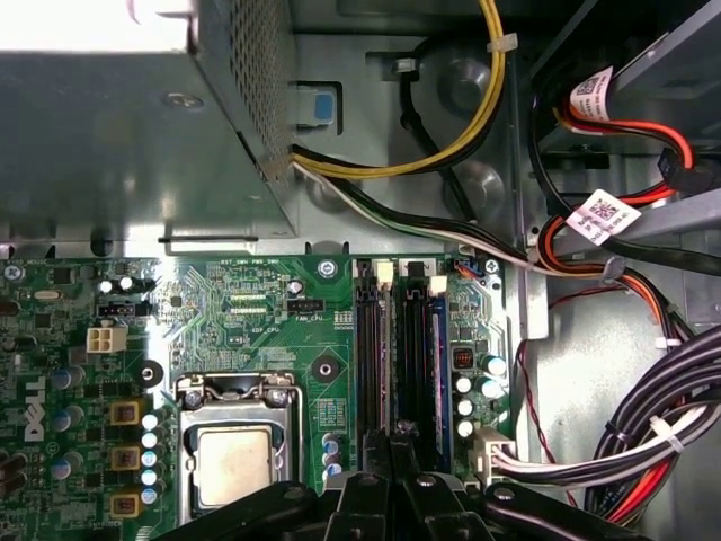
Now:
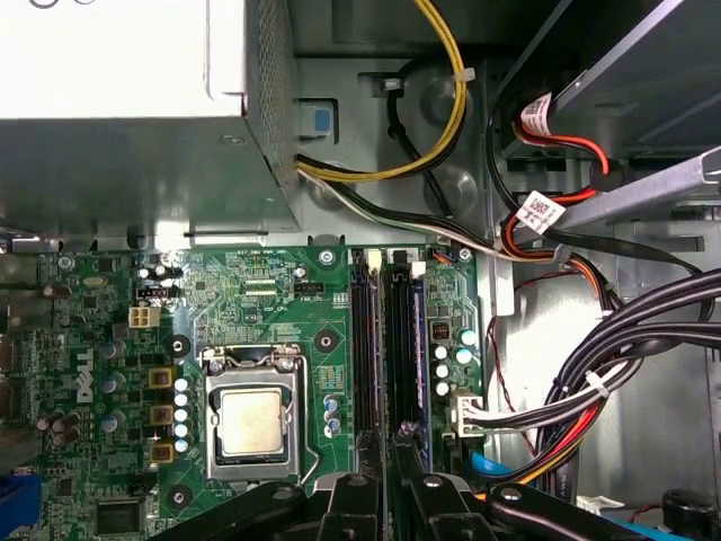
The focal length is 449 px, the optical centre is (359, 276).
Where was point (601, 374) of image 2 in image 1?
[670, 422]
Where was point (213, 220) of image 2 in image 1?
[193, 223]
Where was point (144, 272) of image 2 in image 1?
[107, 285]
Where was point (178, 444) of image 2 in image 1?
[145, 494]
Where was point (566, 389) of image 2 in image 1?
[622, 437]
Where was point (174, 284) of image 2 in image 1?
[144, 300]
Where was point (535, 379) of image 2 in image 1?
[571, 413]
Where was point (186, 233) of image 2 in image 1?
[161, 239]
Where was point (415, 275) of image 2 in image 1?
[434, 292]
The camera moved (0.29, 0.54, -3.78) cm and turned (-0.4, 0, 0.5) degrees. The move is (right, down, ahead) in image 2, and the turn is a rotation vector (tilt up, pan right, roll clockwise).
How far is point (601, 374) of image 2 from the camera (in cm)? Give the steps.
Same point in image 1: (670, 422)
Lens distortion: small
Corrected for the turn = (670, 422) rotated by (0.4, 0, -0.5) degrees = (671, 416)
Disparity in x = 671 - 601 = 70 px
Pixels from centre = 671 - 359 = 312 px
Depth = (focal length × move right - pixels from centre × move ahead) / disparity = (449 × 0.29 - 312 × (-3.78)) / 70 = (130.21 - (-1179.36)) / 70 = 1309.57 / 70 = 18.7 cm
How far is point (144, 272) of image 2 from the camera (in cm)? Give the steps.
Same point in image 1: (107, 285)
Lens distortion: small
Corrected for the turn = (107, 285) rotated by (0.4, 0, -0.5) degrees = (107, 284)
Disparity in x = 107 - 144 = -37 px
Pixels from centre = 107 - 359 = -252 px
Depth = (focal length × move right - pixels from centre × move ahead) / disparity = (449 × 0.29 - (-252) × (-3.78)) / (-37) = (130.21 - 952.56) / (-37) = -822.35 / (-37) = 22.2 cm
